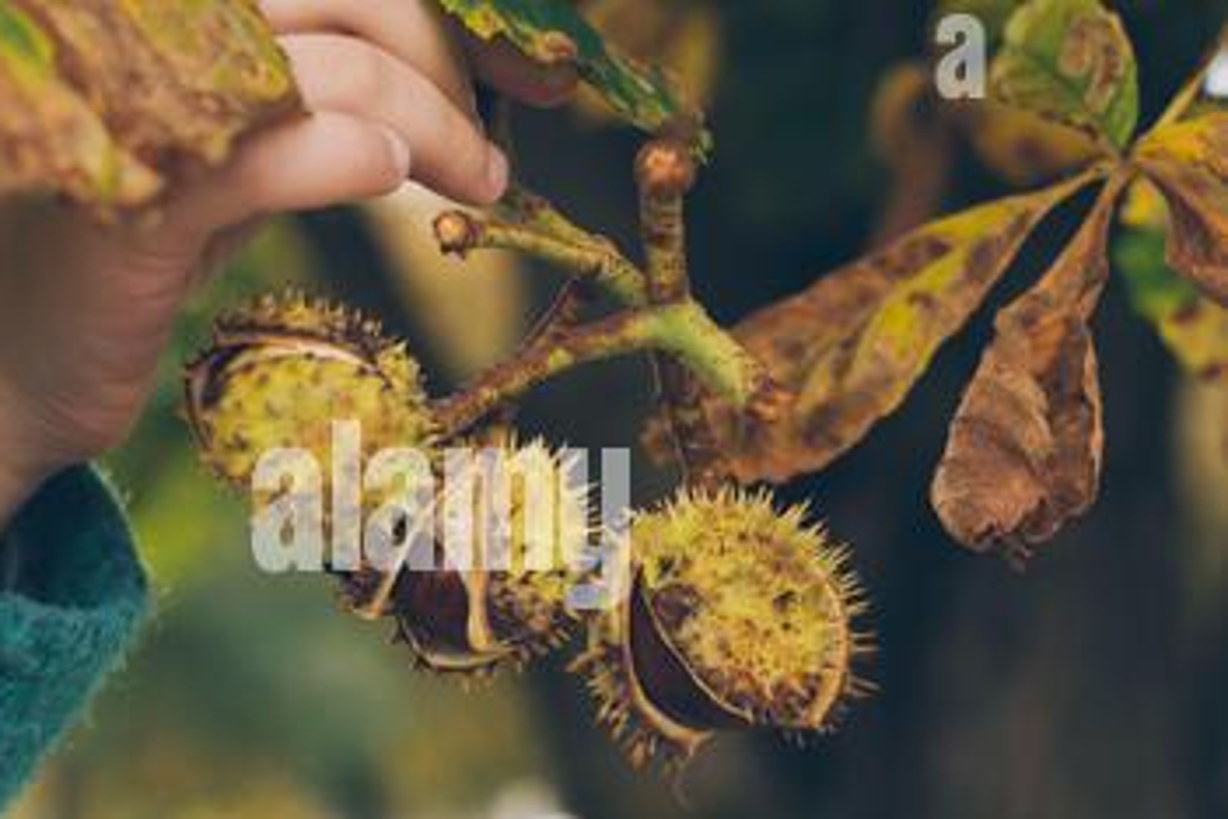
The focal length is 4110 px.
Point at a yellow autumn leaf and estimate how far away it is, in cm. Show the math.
Position in the image: (869, 337)
Endpoints: (722, 467), (1086, 180)
Apparent size = √((1086 - 722)² + (467 - 180)²) = 464 px
True size ≈ 8.6 cm
Distance from the camera = focal length × true size / apparent size = 4110 × 8.6 / 464 = 76.2 cm
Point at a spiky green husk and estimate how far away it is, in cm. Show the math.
Position in the image: (722, 628)
Endpoints: (603, 712), (834, 547)
Apparent size = √((834 - 603)² + (712 - 547)²) = 284 px
True size ≈ 5.0 cm
Distance from the camera = focal length × true size / apparent size = 4110 × 5.0 / 284 = 72.4 cm
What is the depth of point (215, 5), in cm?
64.5
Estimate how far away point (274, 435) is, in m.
0.69
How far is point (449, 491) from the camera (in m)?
0.69
